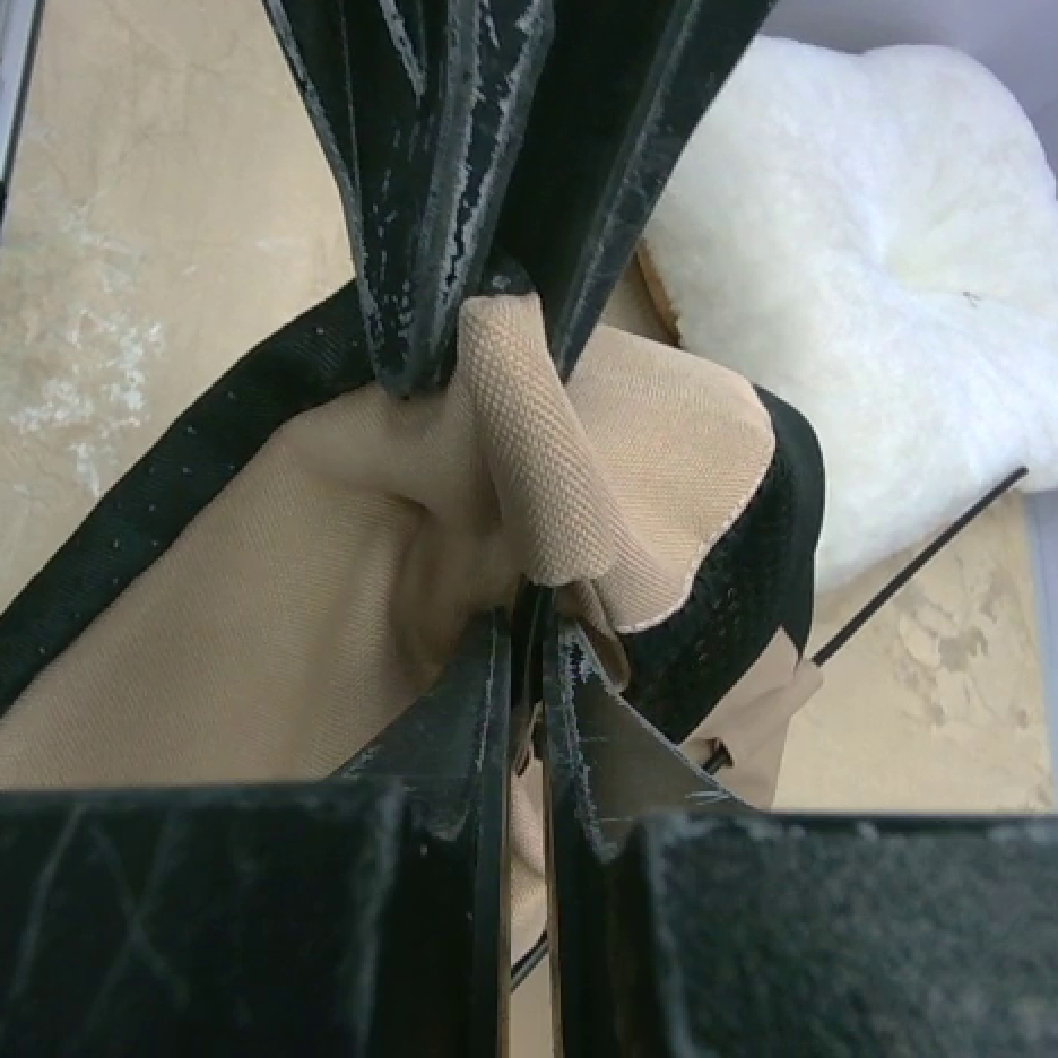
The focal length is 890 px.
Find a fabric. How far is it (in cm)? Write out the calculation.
Position in the image: (864, 245)
Endpoints: (775, 39), (963, 507)
Span in the image = √((963 − 775)² + (507 − 39)²) = 504 px
Actual span ≈ 30.8 cm
Depth = focal length × actual span / span in the image = 890 × 30.8 / 504 = 54.4 cm
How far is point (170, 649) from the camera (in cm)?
15.2
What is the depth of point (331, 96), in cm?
11.3
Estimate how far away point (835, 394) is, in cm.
48.5
